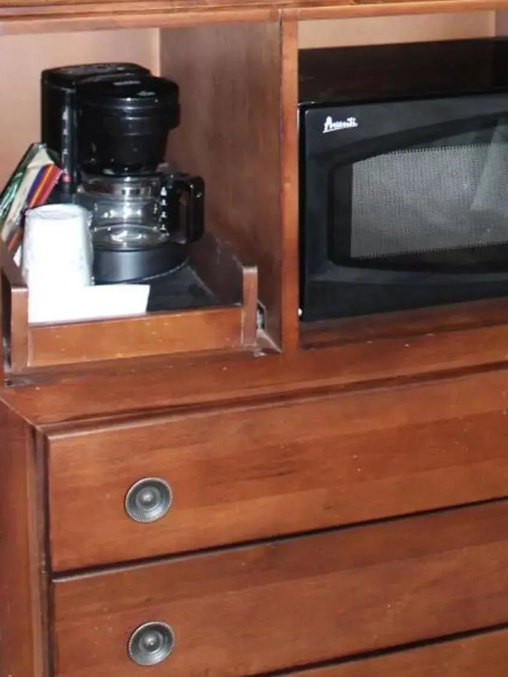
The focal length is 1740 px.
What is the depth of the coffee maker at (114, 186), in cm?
189.6
